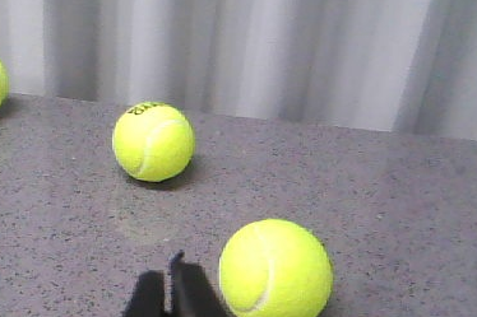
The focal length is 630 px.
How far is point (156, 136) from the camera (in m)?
0.496
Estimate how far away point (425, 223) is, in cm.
50.4
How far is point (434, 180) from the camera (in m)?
0.567
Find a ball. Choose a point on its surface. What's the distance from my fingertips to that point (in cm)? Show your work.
Where the fingertips would meet: pixel (176, 315), depth: about 11.7 cm
Ball: pixel (276, 275), depth: about 35.3 cm
Ahead = object depth - fingertip depth = 35.3 - 11.7 = 23.6 cm
Right of the fingertips: about 6.2 cm
Down from the fingertips: about 4.3 cm
Straight-line distance = sqrt(ahead^2 + right^2 + down^2) = sqrt(23.6^2 + 6.2^2 + 4.3^2) = 24.8 cm
